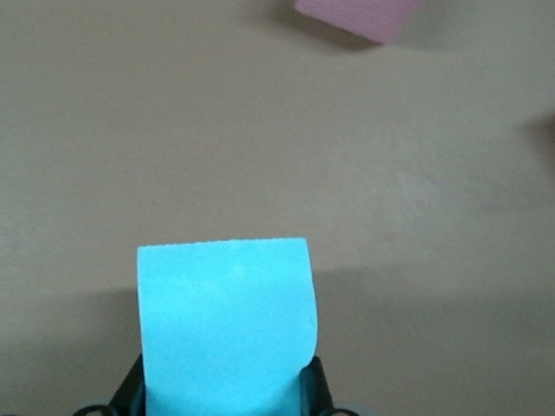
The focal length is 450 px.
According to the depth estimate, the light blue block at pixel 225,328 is 5.4 inches from the camera.
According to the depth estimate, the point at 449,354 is 10.3 inches from the camera.
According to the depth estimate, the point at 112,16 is 10.3 inches from the camera.
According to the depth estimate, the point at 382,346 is 10.1 inches from the camera.
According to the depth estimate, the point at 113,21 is 10.3 inches from the camera.
